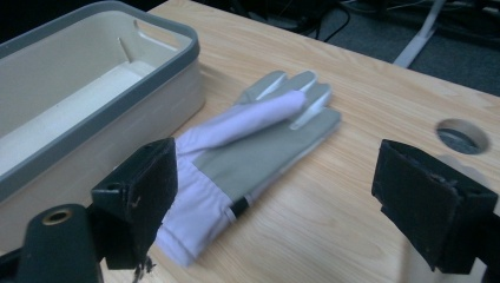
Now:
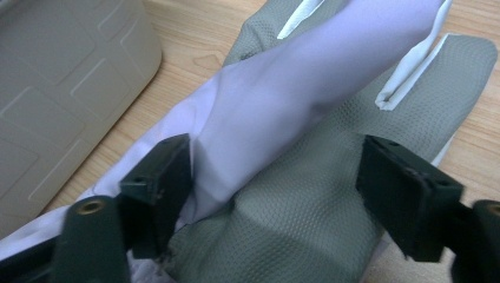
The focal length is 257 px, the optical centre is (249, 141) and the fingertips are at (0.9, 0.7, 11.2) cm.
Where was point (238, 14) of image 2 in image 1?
[243, 85]
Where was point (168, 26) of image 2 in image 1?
[210, 88]
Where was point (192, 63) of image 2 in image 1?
[218, 105]
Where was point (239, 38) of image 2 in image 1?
[240, 97]
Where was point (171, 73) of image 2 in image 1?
[207, 109]
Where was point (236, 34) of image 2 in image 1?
[239, 95]
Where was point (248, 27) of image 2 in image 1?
[245, 92]
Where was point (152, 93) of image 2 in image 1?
[197, 116]
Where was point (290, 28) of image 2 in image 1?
[262, 96]
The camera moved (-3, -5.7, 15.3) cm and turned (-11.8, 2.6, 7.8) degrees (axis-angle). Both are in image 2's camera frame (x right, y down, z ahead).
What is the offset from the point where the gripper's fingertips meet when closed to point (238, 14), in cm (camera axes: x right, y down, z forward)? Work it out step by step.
In image 1: (243, 85)
Lens distortion: small, but the point shifts too little to triangulate reliably
Depth by eye ≈ 16.8 cm
Right of the camera = (x - centre x) · depth / focal length = (238 - 249) · 16.8 / 257 = -0.7 cm
Down from the camera = (y - centre y) · depth / focal length = (14 - 141) · 16.8 / 257 = -8.3 cm
Offset = (right, down, depth) - fingertips = (-0.7, -8.3, 16.8) - (0.9, 0.7, 11.2) = (-1.6, -9.0, 5.6) cm
Would closing now pinch that exact spot? no
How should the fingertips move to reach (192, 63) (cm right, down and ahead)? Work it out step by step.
In image 1: (218, 105)
Lens distortion: small
Corrected for the turn = (218, 105) rotated by (11.8, -2.6, -7.8) degrees = (196, 54)
Shift in y = 54 - 63 = -9 px, too small to triangulate
Depth by eye ≈ 15.4 cm
Right of the camera = (x - centre x) · depth / focal length = (192 - 249) · 15.4 / 257 = -3.4 cm
Down from the camera = (y - centre y) · depth / focal length = (63 - 141) · 15.4 / 257 = -4.7 cm
Offset = (right, down, depth) - fingertips = (-3.4, -4.7, 15.4) - (0.9, 0.7, 11.2) = (-4.3, -5.4, 4.2) cm
Would closing now pinch that exact spot? no
